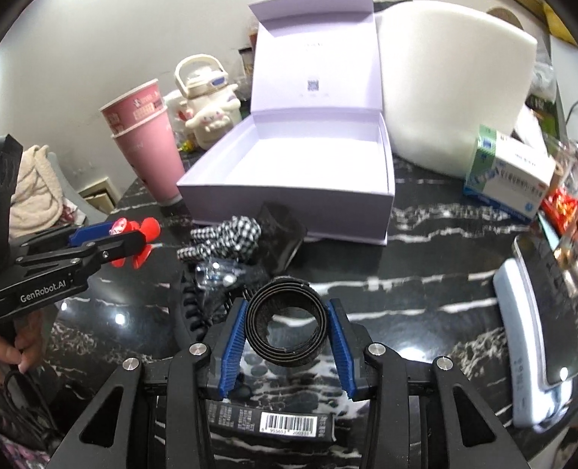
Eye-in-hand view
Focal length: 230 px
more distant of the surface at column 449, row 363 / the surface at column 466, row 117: The surface at column 466, row 117
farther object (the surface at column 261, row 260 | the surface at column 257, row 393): The surface at column 261, row 260
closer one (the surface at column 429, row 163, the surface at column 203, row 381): The surface at column 203, row 381
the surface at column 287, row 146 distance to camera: 0.373m
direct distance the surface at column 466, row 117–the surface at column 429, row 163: 0.093m
